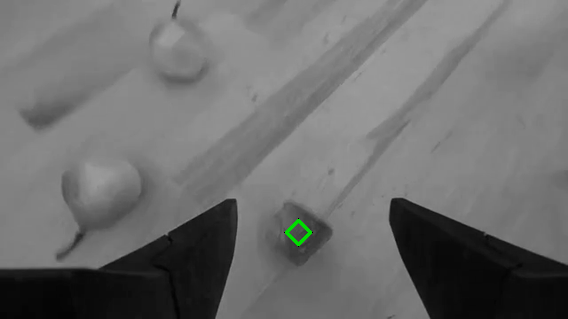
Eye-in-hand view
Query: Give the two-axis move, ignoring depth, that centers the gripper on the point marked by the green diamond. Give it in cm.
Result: 0.5 left; 1.7 down
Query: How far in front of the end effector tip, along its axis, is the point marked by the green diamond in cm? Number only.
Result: 1.0
